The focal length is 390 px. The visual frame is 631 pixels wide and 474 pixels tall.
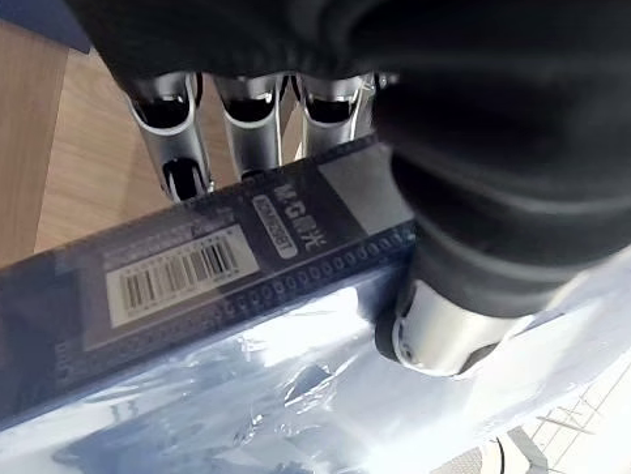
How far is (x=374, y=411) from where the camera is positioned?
126mm

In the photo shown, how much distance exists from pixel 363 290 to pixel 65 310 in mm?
65

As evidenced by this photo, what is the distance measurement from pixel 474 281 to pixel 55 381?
79 millimetres

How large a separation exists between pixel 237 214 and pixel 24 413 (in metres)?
0.060

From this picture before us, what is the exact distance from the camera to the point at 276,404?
102 millimetres

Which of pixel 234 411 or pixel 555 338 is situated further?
pixel 555 338

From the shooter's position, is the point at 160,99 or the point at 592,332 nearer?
the point at 160,99

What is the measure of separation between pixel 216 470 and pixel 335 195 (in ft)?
0.293

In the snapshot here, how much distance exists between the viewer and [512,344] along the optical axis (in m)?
0.125

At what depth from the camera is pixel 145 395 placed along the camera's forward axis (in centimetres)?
8.0

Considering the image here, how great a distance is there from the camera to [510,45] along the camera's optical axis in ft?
0.149

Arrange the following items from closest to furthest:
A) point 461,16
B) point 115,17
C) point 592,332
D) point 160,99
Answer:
point 461,16 < point 115,17 < point 160,99 < point 592,332

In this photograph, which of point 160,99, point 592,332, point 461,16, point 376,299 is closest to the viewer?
point 461,16

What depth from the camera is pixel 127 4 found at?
0.214 ft

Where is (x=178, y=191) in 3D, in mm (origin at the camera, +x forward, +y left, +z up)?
(145, 50, 16)

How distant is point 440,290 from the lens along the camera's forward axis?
6.9 centimetres

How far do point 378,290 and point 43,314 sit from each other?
0.073 m

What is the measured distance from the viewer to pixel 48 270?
0.092 metres

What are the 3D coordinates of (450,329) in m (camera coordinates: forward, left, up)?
(0.075, -0.026, -0.018)

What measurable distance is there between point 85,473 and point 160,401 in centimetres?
3.1

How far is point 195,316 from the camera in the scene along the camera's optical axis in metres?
0.082

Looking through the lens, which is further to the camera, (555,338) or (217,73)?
(555,338)

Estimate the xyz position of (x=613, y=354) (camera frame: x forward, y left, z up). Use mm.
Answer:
(154, -117, -46)
